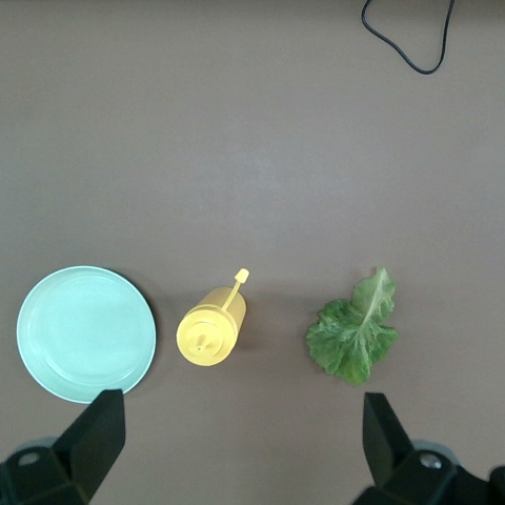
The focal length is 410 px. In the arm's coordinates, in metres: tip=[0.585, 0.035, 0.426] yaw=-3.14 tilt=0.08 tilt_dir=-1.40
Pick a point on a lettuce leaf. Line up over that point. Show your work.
Lettuce leaf: at (350, 339)
Spot straight below the gripper: (269, 284)
Error right in the picture ≈ 0.116 m
Error up in the picture ≈ -0.077 m
Picture right, in the arm's axes = (cos(yaw), sin(yaw)) = (cos(-3.14), sin(-3.14)) = (-1.000, -0.002)
Picture up, in the arm's axes = (-sin(yaw), cos(yaw)) = (0.002, -1.000)
Move = error right × picture right + error up × picture up = 0.116 × (-1.000, -0.002) + (-0.077) × (0.002, -1.000) = (-0.116, 0.077) m
Target = tip + move = (0.585, 0.035) + (-0.116, 0.077) = (0.469, 0.112) m
Length of the move = √((-0.116)² + 0.077²) = 0.139 m
Lined up before moving (within 0.02 m)? 0.139 ≥ 0.02, so no
